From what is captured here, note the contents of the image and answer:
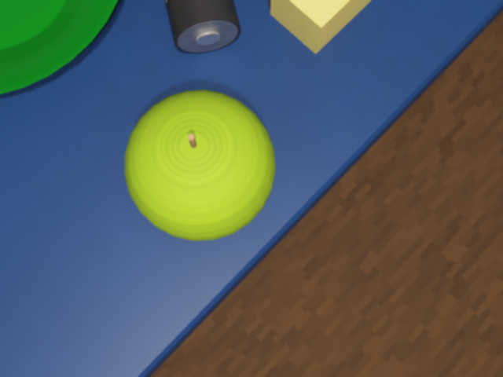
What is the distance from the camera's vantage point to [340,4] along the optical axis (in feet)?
0.95

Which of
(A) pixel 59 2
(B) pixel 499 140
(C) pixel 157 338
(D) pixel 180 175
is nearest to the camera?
(D) pixel 180 175

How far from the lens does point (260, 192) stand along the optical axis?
25.4 cm

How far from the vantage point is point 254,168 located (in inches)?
9.77

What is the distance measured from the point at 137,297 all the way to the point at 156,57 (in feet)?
0.39

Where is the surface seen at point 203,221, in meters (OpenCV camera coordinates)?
(-0.019, 0.013, 0.248)

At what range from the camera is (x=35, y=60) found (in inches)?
11.79

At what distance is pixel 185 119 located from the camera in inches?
9.64

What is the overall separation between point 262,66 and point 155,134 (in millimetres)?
90

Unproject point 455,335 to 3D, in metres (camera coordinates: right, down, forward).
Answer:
(0.379, 0.274, 1.154)

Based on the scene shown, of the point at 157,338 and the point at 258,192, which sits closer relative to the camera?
the point at 258,192

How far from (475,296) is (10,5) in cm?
105.6

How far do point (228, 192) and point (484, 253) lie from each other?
1057mm

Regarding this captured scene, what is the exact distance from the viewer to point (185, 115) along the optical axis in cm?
24.6

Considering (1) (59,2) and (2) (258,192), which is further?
(1) (59,2)

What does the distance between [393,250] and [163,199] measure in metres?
1.00

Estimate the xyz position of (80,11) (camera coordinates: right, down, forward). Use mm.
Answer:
(-85, -88, 308)

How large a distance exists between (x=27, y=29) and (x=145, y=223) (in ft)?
0.39

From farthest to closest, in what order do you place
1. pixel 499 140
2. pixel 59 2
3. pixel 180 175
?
pixel 499 140, pixel 59 2, pixel 180 175

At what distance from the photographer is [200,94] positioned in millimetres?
256

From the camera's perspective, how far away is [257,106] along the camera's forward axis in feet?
1.01

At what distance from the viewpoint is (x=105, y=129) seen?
1.004 ft

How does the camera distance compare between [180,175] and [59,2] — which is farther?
[59,2]
